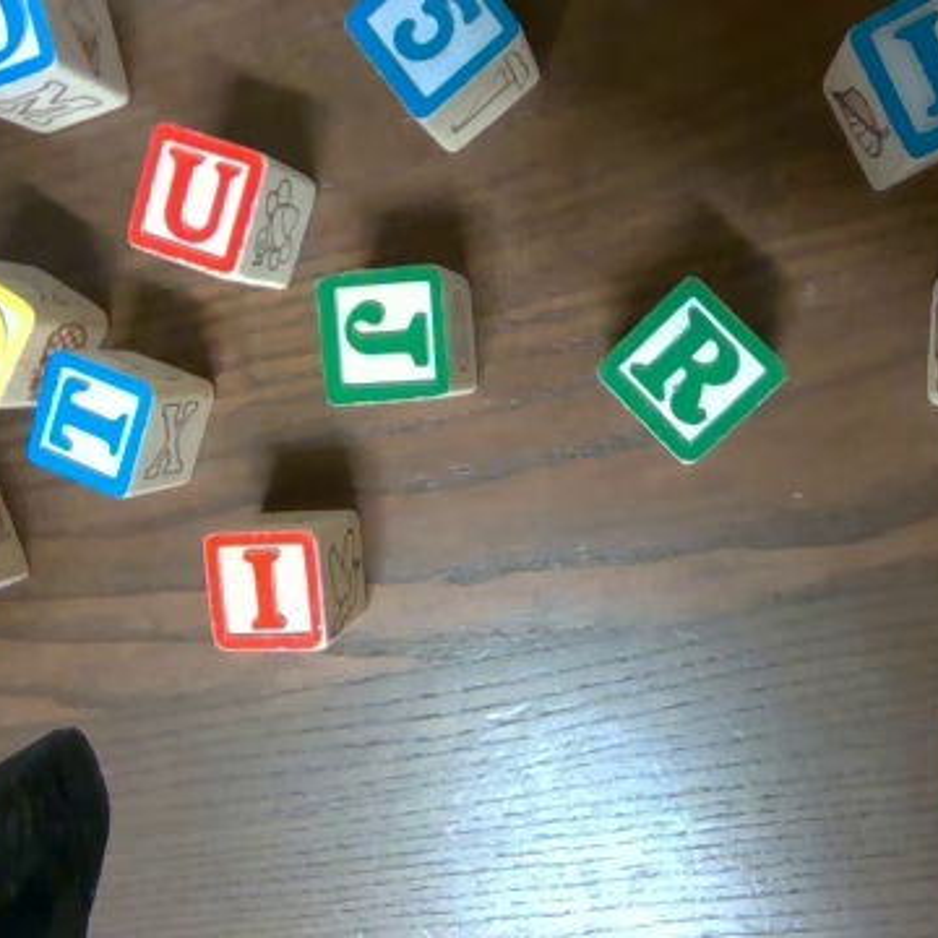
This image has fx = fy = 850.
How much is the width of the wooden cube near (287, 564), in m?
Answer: 0.040 m.
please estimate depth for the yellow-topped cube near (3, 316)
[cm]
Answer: 21.1 cm.
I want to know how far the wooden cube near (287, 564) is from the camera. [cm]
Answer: 20.3 cm.
